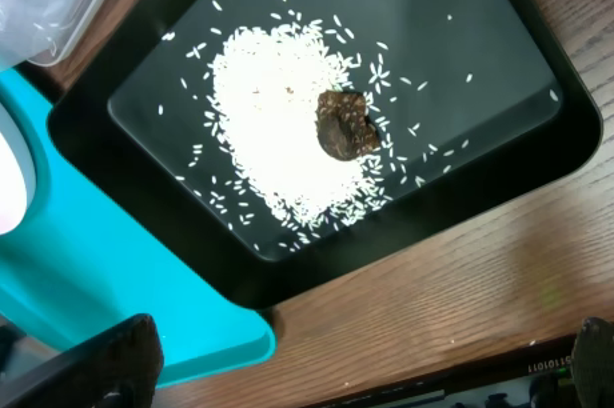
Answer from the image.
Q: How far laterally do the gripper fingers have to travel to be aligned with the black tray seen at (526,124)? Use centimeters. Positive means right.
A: 8.9
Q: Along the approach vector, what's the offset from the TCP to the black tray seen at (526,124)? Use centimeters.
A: 16.0
